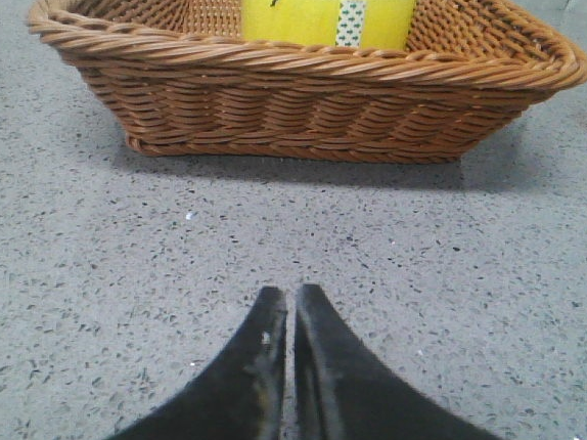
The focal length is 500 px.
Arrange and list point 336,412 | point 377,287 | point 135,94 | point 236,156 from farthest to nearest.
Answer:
point 236,156, point 135,94, point 377,287, point 336,412

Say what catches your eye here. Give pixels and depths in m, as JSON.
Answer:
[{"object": "brown wicker basket", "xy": [311, 91], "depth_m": 0.207}]

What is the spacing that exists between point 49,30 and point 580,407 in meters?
0.219

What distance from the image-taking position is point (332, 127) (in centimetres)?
23.6

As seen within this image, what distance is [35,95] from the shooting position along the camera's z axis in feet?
0.950

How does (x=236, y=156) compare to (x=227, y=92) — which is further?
(x=236, y=156)

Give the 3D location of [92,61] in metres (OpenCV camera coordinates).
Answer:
(-0.078, -0.061, 0.194)

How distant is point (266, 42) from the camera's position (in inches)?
7.72

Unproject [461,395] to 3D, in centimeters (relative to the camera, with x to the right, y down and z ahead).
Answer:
(5.1, 5.3, 15.7)

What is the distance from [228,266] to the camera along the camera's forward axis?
0.630 ft

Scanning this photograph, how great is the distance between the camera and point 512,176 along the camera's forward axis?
26.5cm

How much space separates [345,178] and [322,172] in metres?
0.012

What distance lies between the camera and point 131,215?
211 millimetres

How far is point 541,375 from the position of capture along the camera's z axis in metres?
0.166

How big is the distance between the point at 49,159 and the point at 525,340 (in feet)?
0.710

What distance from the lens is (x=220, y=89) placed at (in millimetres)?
209

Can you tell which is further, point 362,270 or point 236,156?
point 236,156

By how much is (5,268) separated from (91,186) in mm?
55
